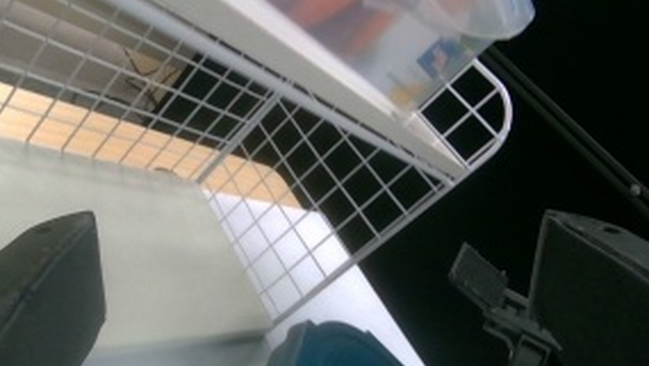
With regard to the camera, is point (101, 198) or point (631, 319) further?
point (101, 198)

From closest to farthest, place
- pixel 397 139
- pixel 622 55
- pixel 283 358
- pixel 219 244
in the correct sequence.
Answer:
pixel 397 139
pixel 283 358
pixel 219 244
pixel 622 55

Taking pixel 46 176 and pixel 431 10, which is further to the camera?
pixel 46 176

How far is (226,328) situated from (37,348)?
0.287 meters

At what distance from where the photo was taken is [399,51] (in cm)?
19.0

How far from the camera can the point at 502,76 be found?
1262 millimetres

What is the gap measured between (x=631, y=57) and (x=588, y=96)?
0.345 ft

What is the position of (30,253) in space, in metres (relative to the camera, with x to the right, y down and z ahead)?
(-0.044, 0.011, 0.069)

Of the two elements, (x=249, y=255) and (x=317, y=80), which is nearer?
(x=317, y=80)

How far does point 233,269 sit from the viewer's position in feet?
1.294

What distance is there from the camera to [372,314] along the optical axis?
0.576m

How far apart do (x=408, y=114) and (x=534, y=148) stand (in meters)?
1.082

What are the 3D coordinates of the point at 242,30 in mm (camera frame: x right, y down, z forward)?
(-24, -43, 141)

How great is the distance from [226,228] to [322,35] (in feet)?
1.030

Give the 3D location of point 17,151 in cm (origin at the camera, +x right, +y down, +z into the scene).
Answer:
(-19.7, -2.1, 29.6)

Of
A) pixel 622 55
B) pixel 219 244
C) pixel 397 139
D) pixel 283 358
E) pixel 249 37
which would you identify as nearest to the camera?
pixel 249 37

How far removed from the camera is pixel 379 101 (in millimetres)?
218

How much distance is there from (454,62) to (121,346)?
22.4cm

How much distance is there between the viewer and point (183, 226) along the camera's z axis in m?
0.382

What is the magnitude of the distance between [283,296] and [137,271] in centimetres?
17.0

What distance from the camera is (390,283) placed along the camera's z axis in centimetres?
134.8

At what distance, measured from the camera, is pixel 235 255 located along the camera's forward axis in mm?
413

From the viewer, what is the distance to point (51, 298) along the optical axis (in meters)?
0.068
